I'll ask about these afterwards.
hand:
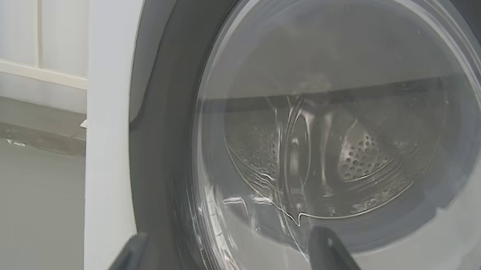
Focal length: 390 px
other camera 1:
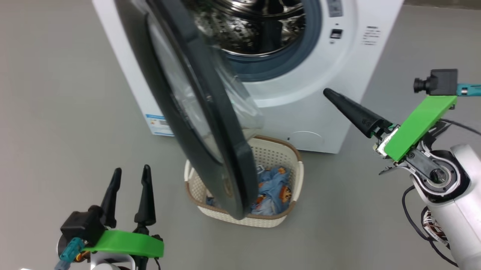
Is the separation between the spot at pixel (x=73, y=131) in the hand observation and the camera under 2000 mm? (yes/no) yes
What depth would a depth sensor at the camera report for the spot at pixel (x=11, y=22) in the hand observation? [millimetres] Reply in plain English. Approximately 1189 mm.
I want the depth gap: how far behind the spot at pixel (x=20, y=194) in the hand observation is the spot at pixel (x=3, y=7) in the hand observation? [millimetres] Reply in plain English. Depth difference is 180 mm.
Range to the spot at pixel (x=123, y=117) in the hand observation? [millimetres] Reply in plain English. It's roughly 447 mm from the lens.
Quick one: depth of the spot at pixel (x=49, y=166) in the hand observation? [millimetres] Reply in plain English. It's roughly 1146 mm from the lens.
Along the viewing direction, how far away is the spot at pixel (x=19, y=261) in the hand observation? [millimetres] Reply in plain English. About 775 mm.
